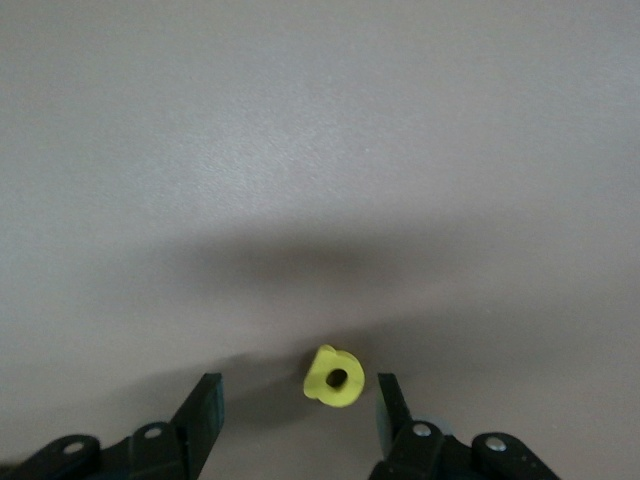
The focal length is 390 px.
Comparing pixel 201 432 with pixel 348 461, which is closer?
pixel 201 432

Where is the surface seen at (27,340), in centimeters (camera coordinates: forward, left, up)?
(17.2, 13.2, -4.3)

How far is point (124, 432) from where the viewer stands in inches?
7.03

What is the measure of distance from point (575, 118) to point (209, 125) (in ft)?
0.545

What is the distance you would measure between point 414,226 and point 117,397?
15.7 cm

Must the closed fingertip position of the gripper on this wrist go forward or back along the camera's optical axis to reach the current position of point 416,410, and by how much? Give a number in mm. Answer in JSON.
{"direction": "forward", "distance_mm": 22}

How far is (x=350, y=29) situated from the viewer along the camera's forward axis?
167 millimetres

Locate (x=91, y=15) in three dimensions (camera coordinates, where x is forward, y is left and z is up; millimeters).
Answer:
(161, 97, 96)

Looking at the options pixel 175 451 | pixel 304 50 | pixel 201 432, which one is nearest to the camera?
pixel 175 451

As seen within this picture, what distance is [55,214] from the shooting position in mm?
167

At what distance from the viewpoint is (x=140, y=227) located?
170 mm

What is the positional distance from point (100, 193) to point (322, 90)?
0.107m

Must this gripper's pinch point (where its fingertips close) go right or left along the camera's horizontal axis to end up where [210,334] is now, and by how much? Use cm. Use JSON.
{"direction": "left", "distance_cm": 4.1}

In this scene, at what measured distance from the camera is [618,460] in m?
0.195

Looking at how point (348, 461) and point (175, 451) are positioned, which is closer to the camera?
point (175, 451)

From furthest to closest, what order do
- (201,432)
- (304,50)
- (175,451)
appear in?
(304,50) → (201,432) → (175,451)

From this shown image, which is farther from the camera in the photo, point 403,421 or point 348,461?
point 348,461

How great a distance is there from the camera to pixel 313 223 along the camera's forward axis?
175mm

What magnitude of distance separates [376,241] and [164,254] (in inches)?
3.75

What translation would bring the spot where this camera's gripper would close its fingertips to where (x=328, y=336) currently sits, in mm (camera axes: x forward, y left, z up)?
(16, -13, 19)

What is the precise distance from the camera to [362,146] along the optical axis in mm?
172

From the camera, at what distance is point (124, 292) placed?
17.2 cm

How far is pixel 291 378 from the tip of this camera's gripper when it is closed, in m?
0.017

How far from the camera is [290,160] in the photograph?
171 mm

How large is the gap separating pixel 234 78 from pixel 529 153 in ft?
0.450

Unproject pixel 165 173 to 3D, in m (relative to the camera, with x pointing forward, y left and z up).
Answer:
(0.169, 0.069, 0.031)

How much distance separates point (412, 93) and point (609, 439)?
197 mm
